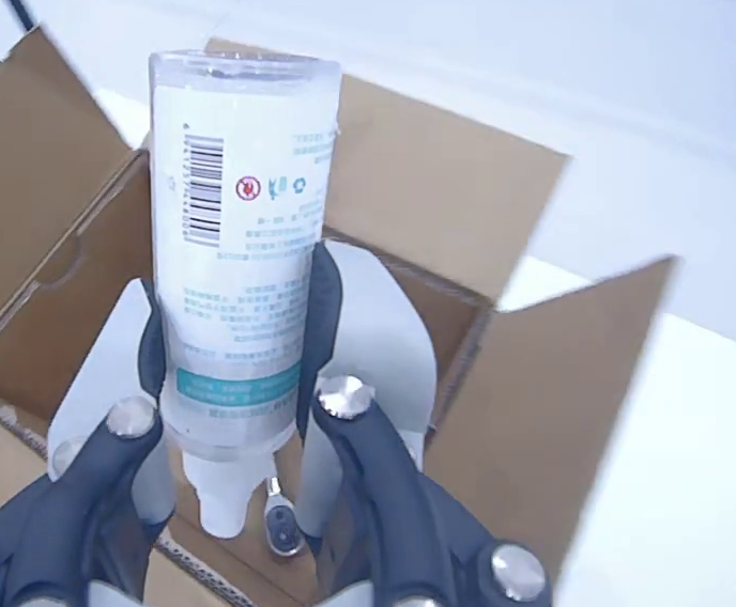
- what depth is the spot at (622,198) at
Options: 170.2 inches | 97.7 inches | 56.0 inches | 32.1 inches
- 56.0 inches
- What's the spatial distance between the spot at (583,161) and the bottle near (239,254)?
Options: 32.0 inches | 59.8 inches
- 59.8 inches
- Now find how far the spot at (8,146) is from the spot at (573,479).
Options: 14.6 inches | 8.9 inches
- 14.6 inches
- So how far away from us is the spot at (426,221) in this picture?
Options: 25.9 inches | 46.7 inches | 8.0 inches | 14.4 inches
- 14.4 inches
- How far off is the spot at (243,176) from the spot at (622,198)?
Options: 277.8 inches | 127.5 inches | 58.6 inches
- 58.6 inches
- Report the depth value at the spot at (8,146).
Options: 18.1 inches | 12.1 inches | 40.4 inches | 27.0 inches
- 12.1 inches
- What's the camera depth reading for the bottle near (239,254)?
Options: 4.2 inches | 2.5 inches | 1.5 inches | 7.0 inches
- 4.2 inches
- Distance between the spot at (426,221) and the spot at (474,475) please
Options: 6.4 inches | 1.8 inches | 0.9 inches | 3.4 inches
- 6.4 inches
